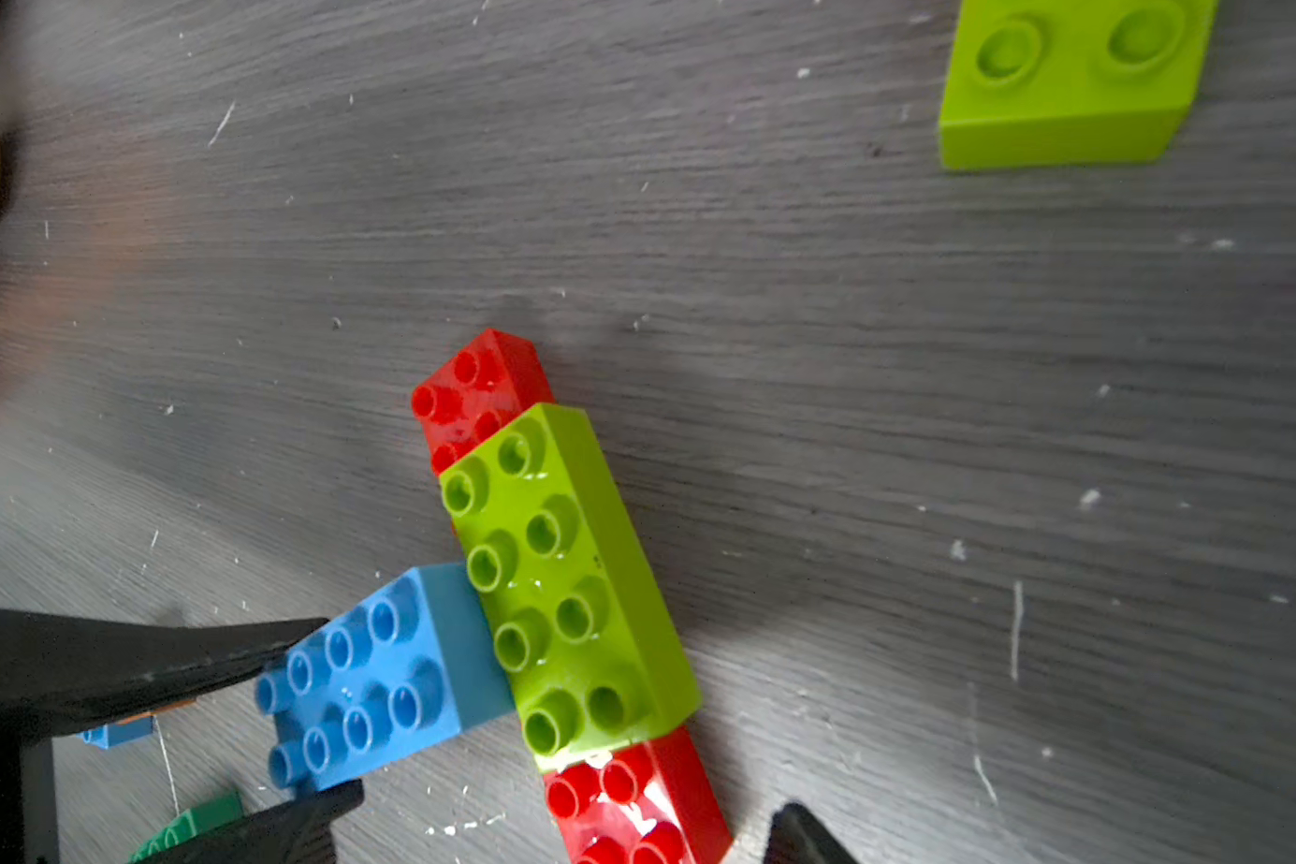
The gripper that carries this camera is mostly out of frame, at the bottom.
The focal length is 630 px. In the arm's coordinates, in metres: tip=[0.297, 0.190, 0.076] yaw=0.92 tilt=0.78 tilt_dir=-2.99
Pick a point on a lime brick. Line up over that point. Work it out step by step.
Lime brick: pixel (589, 650)
Spot straight below the gripper: (720, 718)
Offset right in the image ≈ -0.014 m
Offset up in the image ≈ 0.020 m
Image right, in the arm's axes = (cos(yaw), sin(yaw)) = (cos(0.92), sin(0.92)) = (0.606, 0.796)
Image up, in the arm's axes = (-sin(yaw), cos(yaw)) = (-0.796, 0.606)
Move = offset right · image right + offset up · image up = -0.014 · (0.606, 0.796) + 0.020 · (-0.796, 0.606) = (-0.024, 0.001) m
Goal = tip + move = (0.297, 0.190) + (-0.024, 0.001) = (0.273, 0.191) m
Length of the move = √((-0.024)² + 0.001²) = 0.024 m
Already lined up (within 0.02 m)? 0.024 ≥ 0.02, so no
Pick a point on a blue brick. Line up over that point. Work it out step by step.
Blue brick: pixel (389, 681)
Spot straight below the gripper: (720, 718)
Offset right in the image ≈ -0.053 m
Offset up in the image ≈ 0.011 m
Image right, in the arm's axes = (cos(yaw), sin(yaw)) = (cos(0.92), sin(0.92)) = (0.606, 0.796)
Image up, in the arm's axes = (-sin(yaw), cos(yaw)) = (-0.796, 0.606)
Move = offset right · image right + offset up · image up = -0.053 · (0.606, 0.796) + 0.011 · (-0.796, 0.606) = (-0.041, -0.036) m
Goal = tip + move = (0.297, 0.190) + (-0.041, -0.036) = (0.256, 0.154) m
Length of the move = √((-0.041)² + (-0.036)²) = 0.055 m
Already lined up (within 0.02 m)? 0.055 ≥ 0.02, so no
